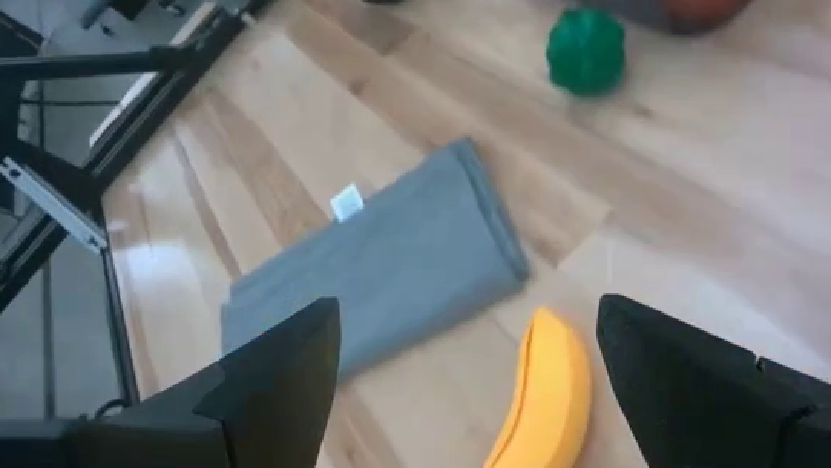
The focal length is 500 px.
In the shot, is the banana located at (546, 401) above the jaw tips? no
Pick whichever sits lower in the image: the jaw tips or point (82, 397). point (82, 397)
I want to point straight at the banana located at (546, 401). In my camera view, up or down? down
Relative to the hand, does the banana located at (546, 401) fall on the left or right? right
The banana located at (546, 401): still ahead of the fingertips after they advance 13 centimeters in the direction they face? no
